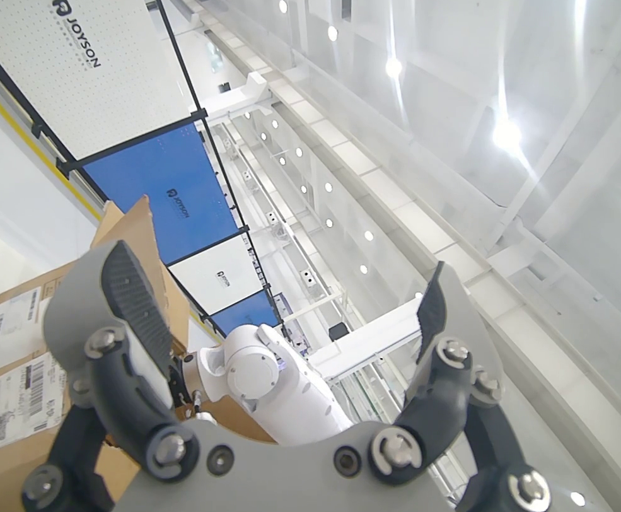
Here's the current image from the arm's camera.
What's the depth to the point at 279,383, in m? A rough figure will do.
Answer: The depth is 0.41 meters.
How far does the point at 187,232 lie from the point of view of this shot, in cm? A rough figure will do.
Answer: The camera is 321 centimeters from the point at 187,232.
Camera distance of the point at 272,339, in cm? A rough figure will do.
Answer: Depth: 44 centimeters.
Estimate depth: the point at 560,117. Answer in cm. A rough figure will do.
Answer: Depth: 356 centimeters.
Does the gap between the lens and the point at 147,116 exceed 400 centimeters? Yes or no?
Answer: No.
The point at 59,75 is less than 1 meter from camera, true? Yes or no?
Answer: No.
